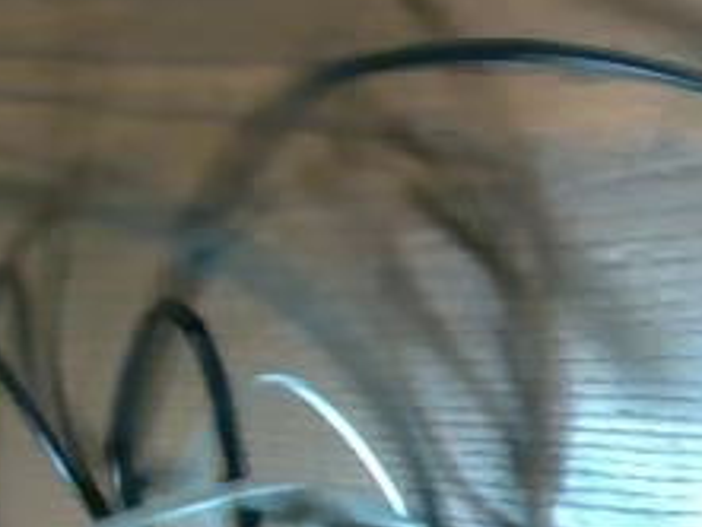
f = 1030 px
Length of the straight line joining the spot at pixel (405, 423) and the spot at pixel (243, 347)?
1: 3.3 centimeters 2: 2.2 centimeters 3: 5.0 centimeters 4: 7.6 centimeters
3
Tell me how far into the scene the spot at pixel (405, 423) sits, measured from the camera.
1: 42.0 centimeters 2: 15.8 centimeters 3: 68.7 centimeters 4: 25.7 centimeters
4
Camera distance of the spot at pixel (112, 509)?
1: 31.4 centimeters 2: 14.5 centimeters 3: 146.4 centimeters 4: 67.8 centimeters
1
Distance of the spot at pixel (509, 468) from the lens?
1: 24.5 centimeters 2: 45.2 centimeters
1
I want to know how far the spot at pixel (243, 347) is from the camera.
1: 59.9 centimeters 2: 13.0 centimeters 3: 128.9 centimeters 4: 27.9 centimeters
4
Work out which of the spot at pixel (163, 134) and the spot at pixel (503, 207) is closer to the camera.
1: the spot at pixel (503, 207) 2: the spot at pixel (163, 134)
1
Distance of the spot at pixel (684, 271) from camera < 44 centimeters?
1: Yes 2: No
1
